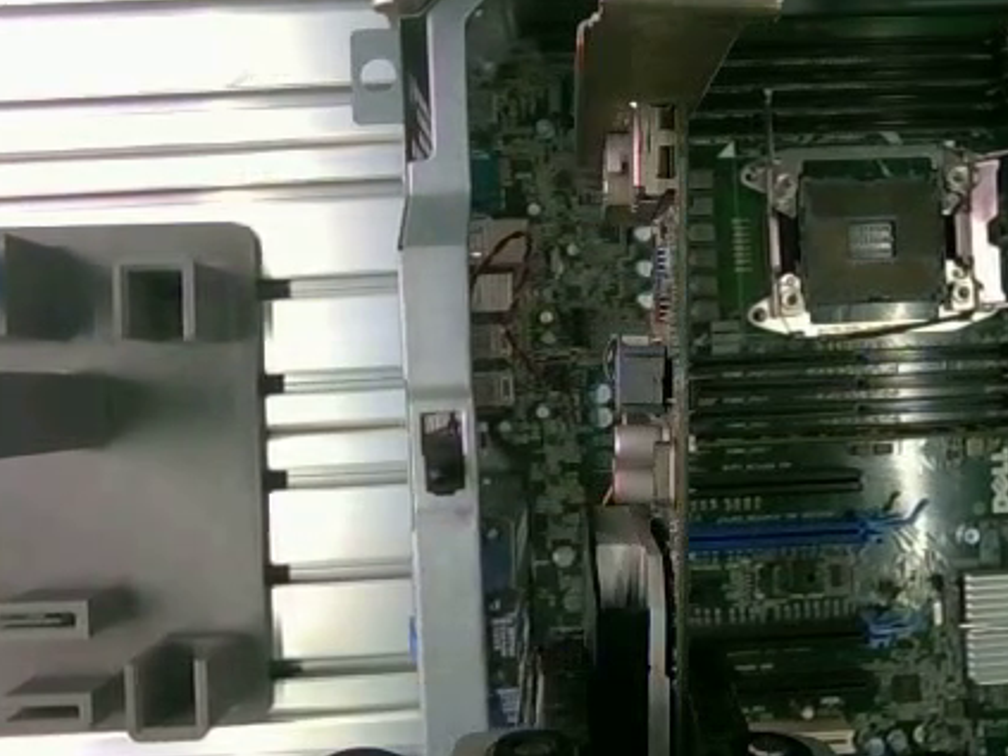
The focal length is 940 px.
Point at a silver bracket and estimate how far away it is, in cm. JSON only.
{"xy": [372, 46], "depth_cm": 24.0}
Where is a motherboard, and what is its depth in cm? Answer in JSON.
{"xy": [909, 284], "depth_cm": 37.6}
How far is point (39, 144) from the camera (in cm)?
39.0
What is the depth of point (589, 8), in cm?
35.9
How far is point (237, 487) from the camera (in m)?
0.387
